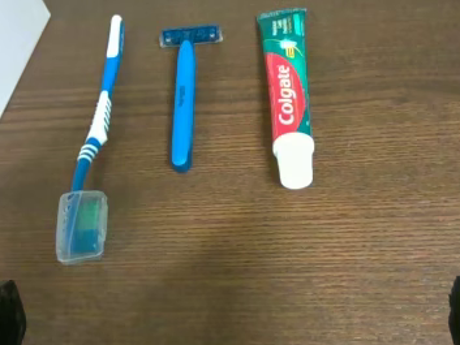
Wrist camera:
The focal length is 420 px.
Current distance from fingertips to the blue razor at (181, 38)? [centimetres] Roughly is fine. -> It's 24 cm.
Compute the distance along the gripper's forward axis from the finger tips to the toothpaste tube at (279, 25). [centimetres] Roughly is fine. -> Close to 22 cm.
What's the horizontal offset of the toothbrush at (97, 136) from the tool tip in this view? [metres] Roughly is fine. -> Close to 0.08 m to the left.
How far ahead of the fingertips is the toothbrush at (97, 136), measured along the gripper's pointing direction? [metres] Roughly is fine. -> About 0.16 m.
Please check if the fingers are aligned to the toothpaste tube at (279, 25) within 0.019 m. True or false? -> False
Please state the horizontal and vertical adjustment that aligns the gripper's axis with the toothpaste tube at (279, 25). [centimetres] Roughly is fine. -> Go 3 cm to the right and 3 cm up.
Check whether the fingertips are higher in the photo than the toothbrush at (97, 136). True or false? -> False.
